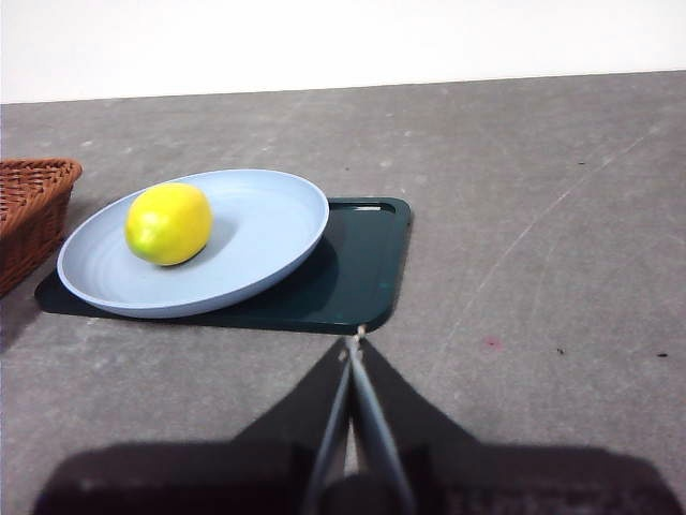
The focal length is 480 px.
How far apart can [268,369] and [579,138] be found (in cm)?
40.3

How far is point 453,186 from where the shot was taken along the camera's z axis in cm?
44.5

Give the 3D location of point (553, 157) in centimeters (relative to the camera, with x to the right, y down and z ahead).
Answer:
(19.7, -9.6, 47.2)

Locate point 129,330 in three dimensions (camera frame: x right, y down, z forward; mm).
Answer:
(-149, 50, 325)

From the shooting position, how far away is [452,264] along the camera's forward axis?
1.149ft

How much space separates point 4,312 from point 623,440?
0.402 m

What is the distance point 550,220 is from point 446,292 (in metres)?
0.122

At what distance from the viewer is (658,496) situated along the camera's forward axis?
0.173ft

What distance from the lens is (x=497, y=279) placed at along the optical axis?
0.332 meters

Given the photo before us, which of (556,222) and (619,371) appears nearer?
(619,371)

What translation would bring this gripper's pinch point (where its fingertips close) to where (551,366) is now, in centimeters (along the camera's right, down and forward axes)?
(10.9, 3.1, 14.4)

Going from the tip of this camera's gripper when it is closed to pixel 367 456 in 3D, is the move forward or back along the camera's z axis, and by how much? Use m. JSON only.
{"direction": "back", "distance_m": 0.021}

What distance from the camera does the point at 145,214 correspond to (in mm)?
336

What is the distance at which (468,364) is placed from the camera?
27.4 centimetres

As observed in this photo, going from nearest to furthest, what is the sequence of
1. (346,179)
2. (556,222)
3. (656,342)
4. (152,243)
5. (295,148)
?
(656,342)
(152,243)
(556,222)
(346,179)
(295,148)

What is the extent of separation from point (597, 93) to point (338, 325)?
1.643 feet

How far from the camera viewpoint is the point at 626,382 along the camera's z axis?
0.253 m

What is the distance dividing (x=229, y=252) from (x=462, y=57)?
0.485 metres

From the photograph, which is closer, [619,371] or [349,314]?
[619,371]

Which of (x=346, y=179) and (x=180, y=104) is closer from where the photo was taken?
(x=346, y=179)

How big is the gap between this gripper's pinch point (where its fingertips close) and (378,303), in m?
0.191

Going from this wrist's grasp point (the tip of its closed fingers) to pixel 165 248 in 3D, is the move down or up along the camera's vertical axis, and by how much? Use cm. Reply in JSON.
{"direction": "up", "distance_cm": 3.5}

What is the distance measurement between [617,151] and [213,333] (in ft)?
1.332

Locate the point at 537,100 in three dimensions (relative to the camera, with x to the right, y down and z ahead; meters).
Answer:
(0.231, -0.194, 0.605)

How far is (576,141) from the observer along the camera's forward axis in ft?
1.632

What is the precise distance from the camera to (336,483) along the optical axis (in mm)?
100

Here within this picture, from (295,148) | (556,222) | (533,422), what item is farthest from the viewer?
(295,148)
